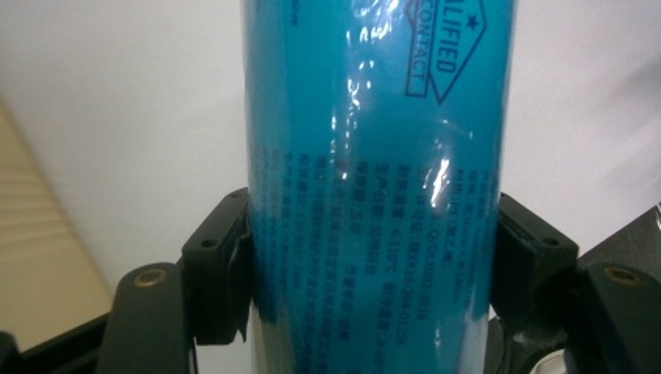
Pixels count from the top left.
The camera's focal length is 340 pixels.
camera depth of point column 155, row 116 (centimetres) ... 24
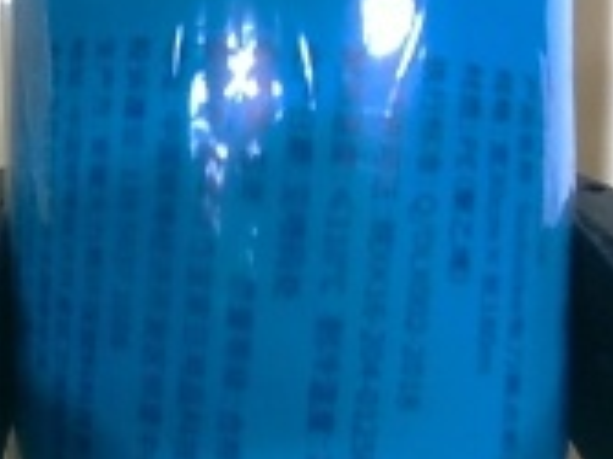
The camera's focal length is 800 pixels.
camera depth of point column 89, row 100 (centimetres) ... 7
